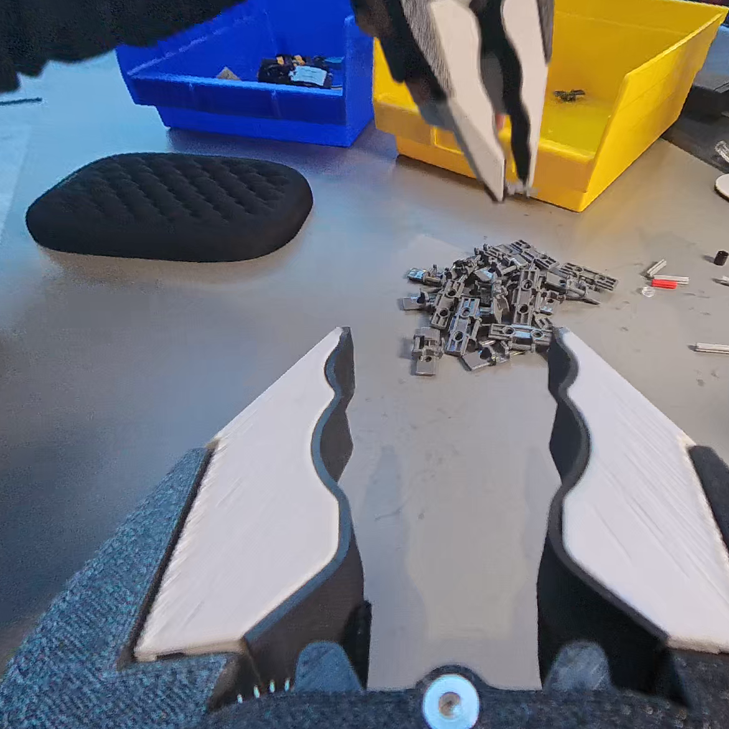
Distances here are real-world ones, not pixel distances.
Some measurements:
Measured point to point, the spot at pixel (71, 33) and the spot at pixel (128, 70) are 178 mm apart.
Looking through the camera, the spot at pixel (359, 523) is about 213 mm away.
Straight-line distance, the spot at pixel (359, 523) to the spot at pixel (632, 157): 411 mm.
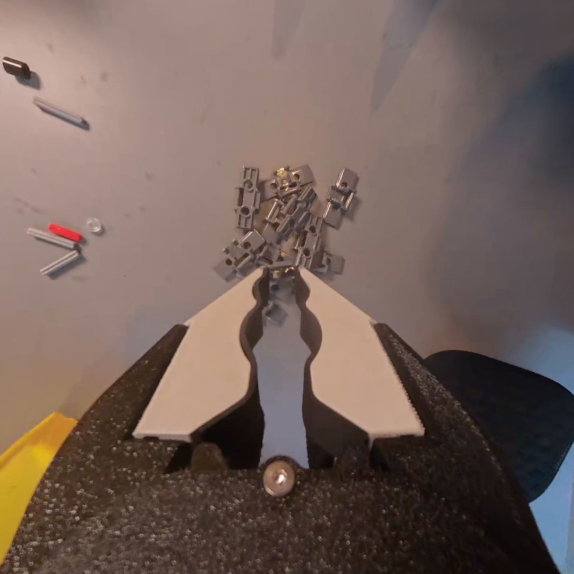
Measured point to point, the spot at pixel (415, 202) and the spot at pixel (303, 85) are 110 mm apart.
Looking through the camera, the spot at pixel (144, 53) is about 165 mm away.
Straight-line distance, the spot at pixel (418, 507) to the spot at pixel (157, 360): 71 mm.
